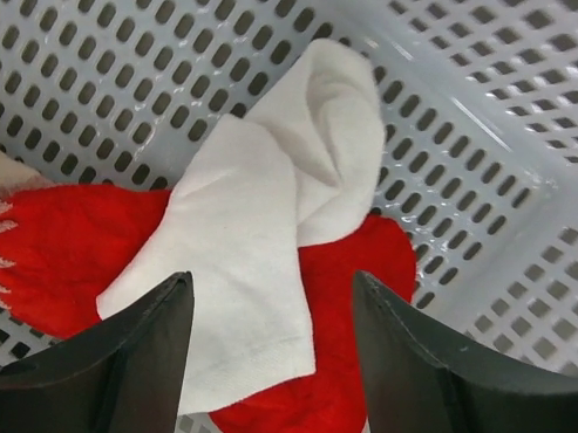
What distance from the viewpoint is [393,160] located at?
0.203m

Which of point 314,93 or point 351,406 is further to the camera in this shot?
point 351,406

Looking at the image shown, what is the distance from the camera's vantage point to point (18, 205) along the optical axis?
0.154 m

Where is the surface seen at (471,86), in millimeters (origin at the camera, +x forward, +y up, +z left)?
(186, 52, -73)

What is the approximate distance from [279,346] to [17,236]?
0.115 metres

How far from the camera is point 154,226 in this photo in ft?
0.597

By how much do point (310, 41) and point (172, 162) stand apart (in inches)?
3.07

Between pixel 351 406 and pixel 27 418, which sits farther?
pixel 351 406

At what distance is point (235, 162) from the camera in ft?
0.571

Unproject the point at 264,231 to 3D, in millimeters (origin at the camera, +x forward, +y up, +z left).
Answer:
(177, -6, 10)

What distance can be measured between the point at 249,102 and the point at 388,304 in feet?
0.387

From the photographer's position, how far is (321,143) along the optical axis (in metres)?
0.178

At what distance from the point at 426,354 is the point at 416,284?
0.142 metres

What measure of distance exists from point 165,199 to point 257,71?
0.216 feet

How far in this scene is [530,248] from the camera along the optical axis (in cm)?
20.5

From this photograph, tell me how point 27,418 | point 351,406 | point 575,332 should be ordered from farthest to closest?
point 351,406
point 575,332
point 27,418

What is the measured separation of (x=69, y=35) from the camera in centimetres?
18.8

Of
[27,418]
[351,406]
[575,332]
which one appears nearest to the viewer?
[27,418]

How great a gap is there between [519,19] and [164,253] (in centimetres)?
14.2

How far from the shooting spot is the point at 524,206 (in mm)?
209

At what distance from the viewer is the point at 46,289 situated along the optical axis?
0.172 meters

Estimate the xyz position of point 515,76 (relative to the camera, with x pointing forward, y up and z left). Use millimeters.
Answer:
(164, 49, -79)

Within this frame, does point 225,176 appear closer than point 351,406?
Yes
